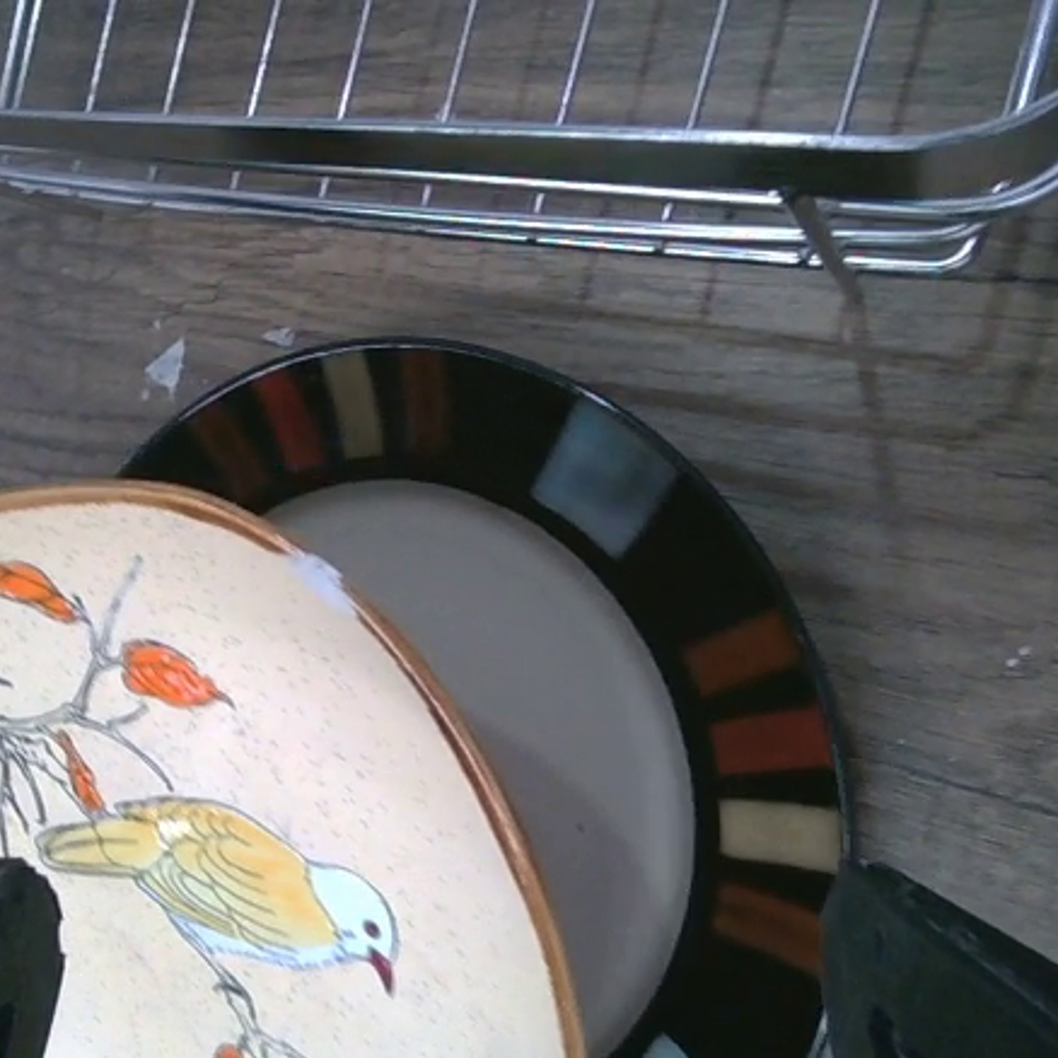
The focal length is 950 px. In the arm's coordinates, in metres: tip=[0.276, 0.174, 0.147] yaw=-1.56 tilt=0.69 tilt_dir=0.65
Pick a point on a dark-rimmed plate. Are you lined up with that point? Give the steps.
Dark-rimmed plate: pixel (757, 660)
Going straight down, the gripper lands at: (690, 785)
Offset right in the picture ≈ 0.015 m
Offset up in the picture ≈ 0.027 m
Picture right, in the arm's axes = (cos(yaw), sin(yaw)) = (cos(-1.56), sin(-1.56)) = (0.011, -1.000)
Picture up, in the arm's axes = (-sin(yaw), cos(yaw)) = (1.000, 0.011)
Move = offset right × picture right + offset up × picture up = 0.015 × (0.011, -1.000) + 0.027 × (1.000, 0.011) = (0.027, -0.015) m
Goal = tip + move = (0.276, 0.174) + (0.027, -0.015) = (0.303, 0.159) m
Length of the move = √(0.027² + (-0.015)²) = 0.031 m
Lined up (within 0.02 m)? 0.031 ≥ 0.02, so no
